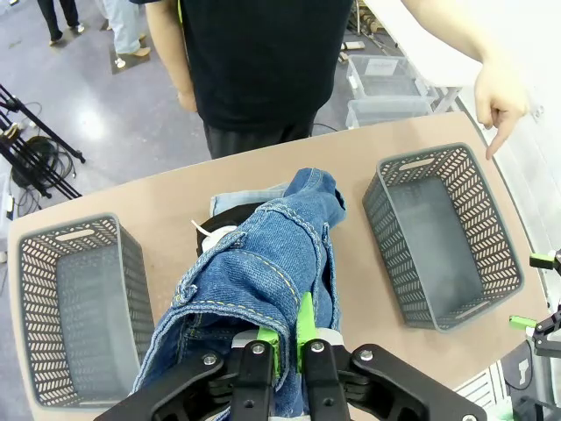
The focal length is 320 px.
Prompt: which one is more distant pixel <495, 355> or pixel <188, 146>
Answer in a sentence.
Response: Pixel <188, 146> is more distant.

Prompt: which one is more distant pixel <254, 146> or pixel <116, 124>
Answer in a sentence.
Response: Pixel <116, 124> is more distant.

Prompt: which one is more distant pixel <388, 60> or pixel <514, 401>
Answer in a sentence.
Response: Pixel <388, 60> is more distant.

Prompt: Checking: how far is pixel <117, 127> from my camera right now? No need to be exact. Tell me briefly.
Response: Roughly 1.7 m.

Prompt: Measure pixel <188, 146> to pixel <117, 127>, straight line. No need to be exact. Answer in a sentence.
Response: They're about 0.5 m apart.

